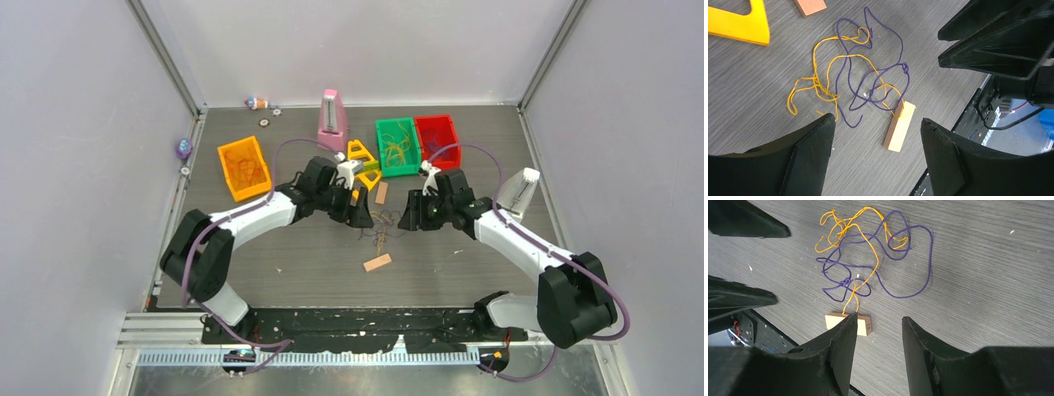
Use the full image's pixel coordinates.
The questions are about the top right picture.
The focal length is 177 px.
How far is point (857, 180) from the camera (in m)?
0.25
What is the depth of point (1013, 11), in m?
0.13
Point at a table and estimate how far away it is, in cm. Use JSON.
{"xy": [757, 73], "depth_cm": 17.3}
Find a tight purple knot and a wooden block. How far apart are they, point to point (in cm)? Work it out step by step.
Tight purple knot: at (905, 68), depth: about 27.1 cm
Wooden block: at (899, 126), depth: about 26.1 cm
Offset in the image plane: about 8.8 cm
Depth offset = 27.1 - 26.1 = 1.0 cm
Total distance = sqrt(offset in the image plane^2 + depth offset^2) = sqrt(8.8^2 + 1.0^2) = 8.9 cm
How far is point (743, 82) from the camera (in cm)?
16.8
